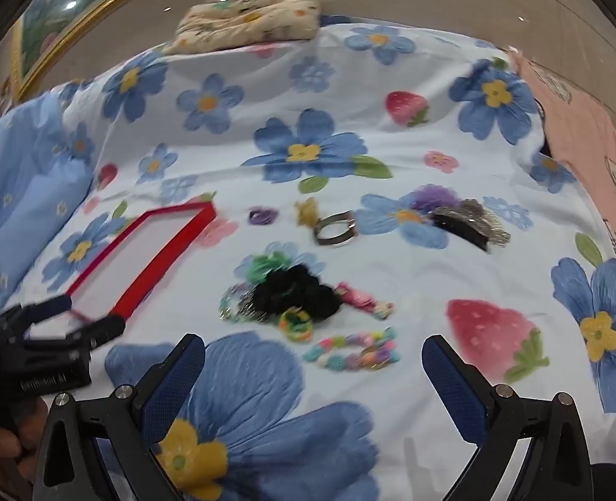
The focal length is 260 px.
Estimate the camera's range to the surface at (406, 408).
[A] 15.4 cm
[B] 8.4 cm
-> A
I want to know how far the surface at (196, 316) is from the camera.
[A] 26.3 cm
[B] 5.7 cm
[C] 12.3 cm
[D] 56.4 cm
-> A
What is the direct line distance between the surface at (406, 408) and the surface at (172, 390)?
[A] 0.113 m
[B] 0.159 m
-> B
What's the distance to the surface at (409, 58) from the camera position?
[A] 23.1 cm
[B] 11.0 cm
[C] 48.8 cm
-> C
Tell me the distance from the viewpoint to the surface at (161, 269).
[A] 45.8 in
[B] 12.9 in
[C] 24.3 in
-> B
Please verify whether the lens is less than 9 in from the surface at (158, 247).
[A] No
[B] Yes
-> A
